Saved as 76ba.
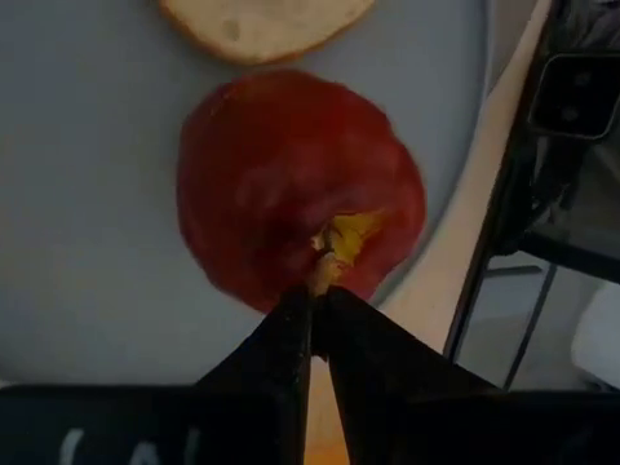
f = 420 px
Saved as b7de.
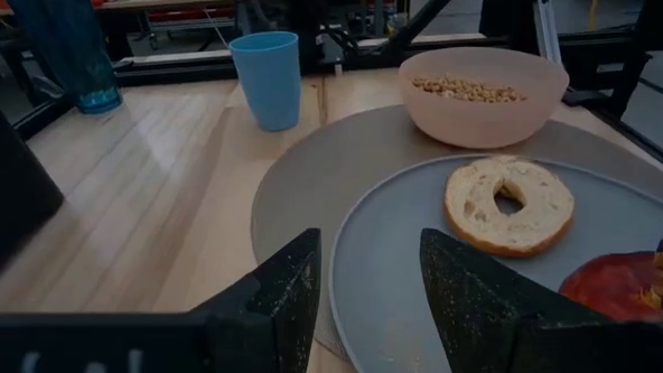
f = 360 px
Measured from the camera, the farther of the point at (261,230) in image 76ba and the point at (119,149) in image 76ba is the point at (119,149) in image 76ba.
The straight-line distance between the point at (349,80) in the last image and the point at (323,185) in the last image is 28.4cm.
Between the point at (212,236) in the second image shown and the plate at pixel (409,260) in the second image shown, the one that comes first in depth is the plate at pixel (409,260) in the second image shown.
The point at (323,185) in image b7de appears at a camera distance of 35.1cm.
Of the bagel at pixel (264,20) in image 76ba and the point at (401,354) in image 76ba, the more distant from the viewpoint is the bagel at pixel (264,20) in image 76ba.
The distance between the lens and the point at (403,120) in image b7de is 44.9cm.
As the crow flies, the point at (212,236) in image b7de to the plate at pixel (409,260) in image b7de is 16.2cm.
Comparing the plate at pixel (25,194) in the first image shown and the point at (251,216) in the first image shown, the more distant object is the plate at pixel (25,194) in the first image shown.
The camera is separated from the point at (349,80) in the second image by 57.6cm.
